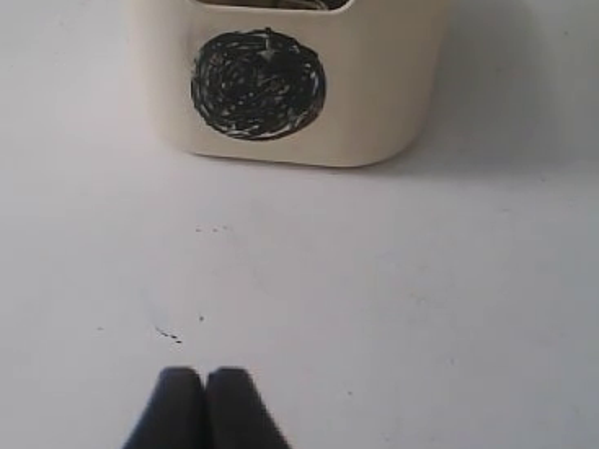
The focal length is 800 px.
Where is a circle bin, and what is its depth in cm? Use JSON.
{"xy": [323, 88], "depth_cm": 38.3}
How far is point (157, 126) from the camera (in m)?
0.437
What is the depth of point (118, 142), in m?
0.453
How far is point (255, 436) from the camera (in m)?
0.094
